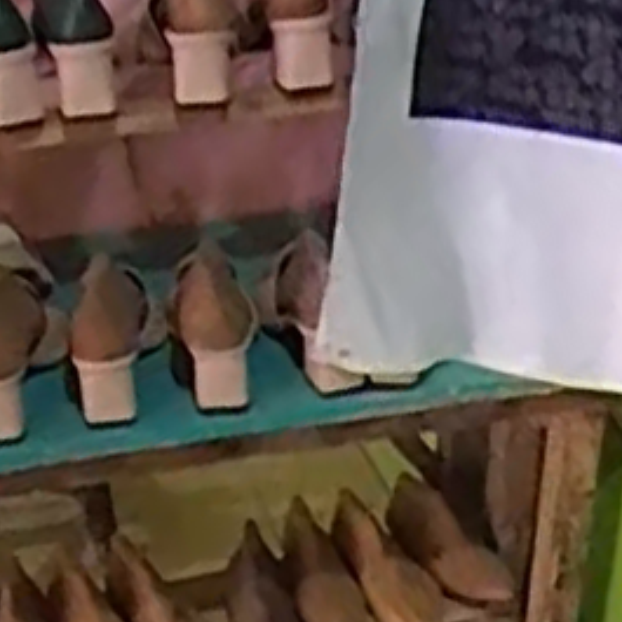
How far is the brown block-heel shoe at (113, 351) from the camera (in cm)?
136.5
